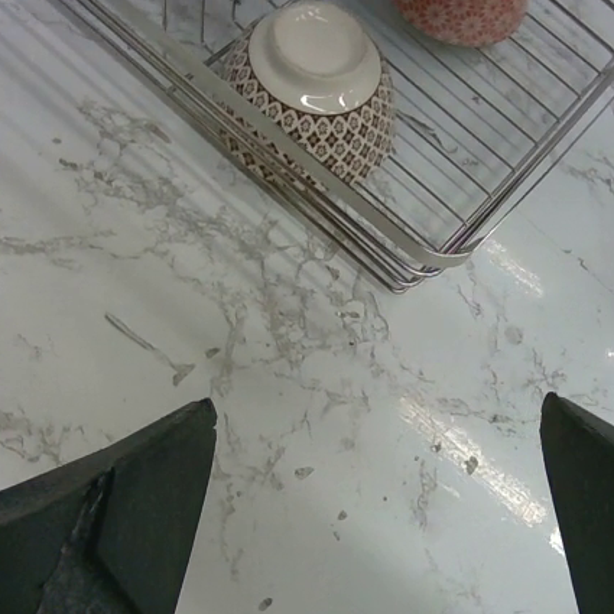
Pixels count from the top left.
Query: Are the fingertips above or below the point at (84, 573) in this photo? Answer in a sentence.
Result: In the photo, the fingertips are above the point at (84, 573).
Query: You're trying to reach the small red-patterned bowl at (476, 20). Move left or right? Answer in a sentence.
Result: To line up with the small red-patterned bowl at (476, 20), the gripper must shift right.
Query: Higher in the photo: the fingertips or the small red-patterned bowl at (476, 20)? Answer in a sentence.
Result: In the photo, the small red-patterned bowl at (476, 20) appears higher than the fingertips.
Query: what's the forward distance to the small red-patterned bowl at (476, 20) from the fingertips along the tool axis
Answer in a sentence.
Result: Projected onto the approach axis, the distance from the fingertips to the small red-patterned bowl at (476, 20) comes to 0.337 m.
